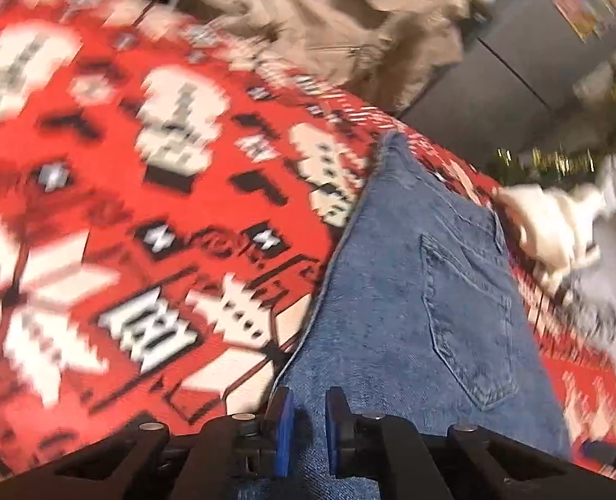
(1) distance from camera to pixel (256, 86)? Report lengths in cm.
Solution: 38.6cm
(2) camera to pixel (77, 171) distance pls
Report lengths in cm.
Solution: 21.0cm
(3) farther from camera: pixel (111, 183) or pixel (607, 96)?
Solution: pixel (607, 96)
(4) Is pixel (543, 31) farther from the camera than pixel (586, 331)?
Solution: yes
